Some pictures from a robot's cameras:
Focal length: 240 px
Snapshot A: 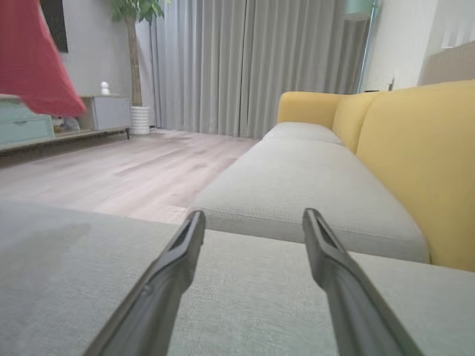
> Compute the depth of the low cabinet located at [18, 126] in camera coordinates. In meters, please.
1.84 meters or so.
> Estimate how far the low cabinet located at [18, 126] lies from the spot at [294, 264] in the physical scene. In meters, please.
My estimate is 2.32 meters.
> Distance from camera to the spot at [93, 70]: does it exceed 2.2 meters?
Yes.
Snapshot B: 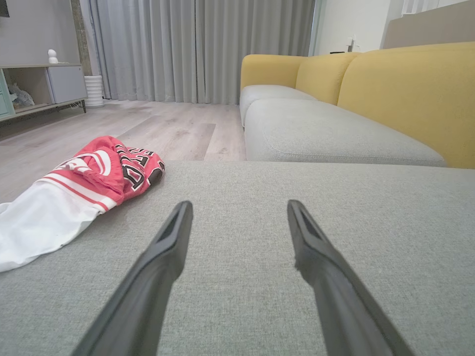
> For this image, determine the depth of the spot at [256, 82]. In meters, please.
The camera is 2.81 meters from the spot at [256, 82].
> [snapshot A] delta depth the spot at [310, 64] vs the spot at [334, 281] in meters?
3.19 meters farther.
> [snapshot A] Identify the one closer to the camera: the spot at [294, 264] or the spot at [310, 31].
The spot at [294, 264] is the nearer one.
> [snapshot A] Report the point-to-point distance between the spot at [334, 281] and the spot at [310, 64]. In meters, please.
That's roughly 3.66 meters.
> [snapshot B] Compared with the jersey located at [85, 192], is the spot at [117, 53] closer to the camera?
No.
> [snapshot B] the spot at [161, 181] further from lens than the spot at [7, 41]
No.
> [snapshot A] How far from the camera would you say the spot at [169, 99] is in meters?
About 3.86 meters from the camera.
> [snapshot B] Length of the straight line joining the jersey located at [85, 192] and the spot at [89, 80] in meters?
My estimate is 3.17 meters.
